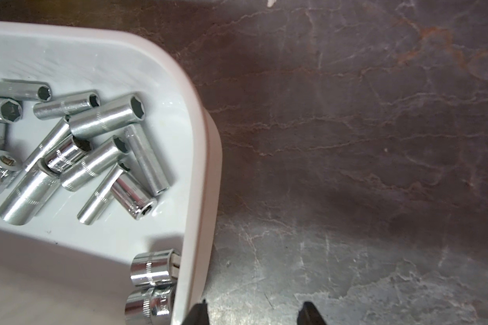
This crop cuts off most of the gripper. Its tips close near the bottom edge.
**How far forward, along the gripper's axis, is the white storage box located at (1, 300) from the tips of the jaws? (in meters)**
approx. 0.059m

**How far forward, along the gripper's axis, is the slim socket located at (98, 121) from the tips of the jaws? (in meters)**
approx. 0.111m

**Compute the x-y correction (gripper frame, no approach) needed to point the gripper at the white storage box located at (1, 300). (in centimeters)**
left: 16.8cm; down: 6.5cm

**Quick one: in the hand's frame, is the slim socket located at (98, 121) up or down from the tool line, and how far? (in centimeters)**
up: 3.6cm

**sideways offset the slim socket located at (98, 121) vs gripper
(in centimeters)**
left: 10.3cm

